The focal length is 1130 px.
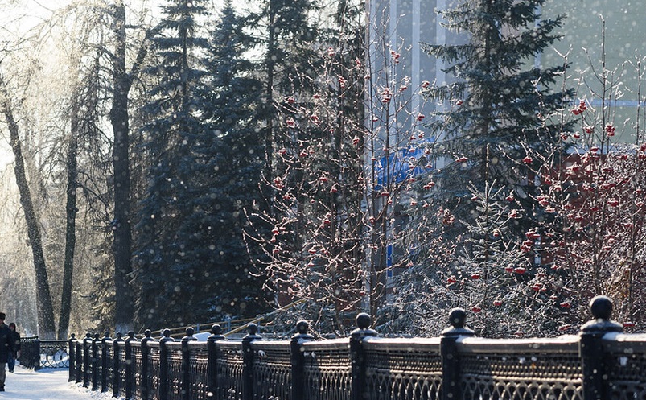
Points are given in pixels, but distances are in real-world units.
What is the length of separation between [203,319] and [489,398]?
34277mm

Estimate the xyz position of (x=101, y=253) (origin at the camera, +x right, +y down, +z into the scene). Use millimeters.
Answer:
(-9744, 2338, 49624)

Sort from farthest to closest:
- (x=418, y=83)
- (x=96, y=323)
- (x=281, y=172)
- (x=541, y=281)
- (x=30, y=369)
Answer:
(x=96, y=323) → (x=30, y=369) → (x=281, y=172) → (x=418, y=83) → (x=541, y=281)

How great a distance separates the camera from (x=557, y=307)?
19.8 meters

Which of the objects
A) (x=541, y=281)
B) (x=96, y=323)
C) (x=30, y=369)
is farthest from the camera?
(x=96, y=323)

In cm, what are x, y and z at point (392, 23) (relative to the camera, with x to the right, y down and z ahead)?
(207, -529, 3424)

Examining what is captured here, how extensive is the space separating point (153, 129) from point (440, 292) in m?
25.5

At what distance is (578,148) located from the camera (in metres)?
20.6

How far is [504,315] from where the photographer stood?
1897 cm

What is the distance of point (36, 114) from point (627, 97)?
22.8m

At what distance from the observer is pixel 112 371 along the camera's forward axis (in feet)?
83.1

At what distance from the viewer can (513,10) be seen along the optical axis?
25.1 m

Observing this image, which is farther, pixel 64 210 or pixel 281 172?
pixel 64 210

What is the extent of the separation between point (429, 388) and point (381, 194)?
1113cm

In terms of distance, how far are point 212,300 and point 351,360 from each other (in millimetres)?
31089

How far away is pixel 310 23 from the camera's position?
4527 cm

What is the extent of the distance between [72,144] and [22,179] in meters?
3.83

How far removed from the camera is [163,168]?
43.1m

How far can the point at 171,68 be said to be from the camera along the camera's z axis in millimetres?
44766

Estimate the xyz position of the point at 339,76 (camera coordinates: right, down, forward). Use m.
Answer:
(0.29, -2.26, 20.92)

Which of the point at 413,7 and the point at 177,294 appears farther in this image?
the point at 177,294

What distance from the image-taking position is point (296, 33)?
43.7 meters

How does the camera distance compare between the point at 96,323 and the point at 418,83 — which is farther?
the point at 96,323
